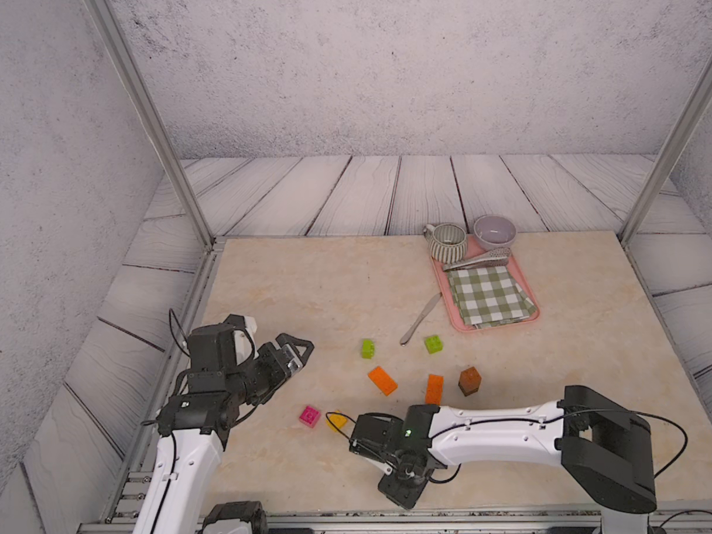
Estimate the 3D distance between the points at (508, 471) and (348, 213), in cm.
73.4
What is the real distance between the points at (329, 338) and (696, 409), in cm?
79.4
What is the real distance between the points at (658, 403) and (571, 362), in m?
0.183
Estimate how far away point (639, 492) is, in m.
0.450
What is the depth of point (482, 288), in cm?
110.3
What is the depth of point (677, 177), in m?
1.049
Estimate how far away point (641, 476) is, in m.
0.462
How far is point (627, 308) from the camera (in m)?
1.083
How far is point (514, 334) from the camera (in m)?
1.027
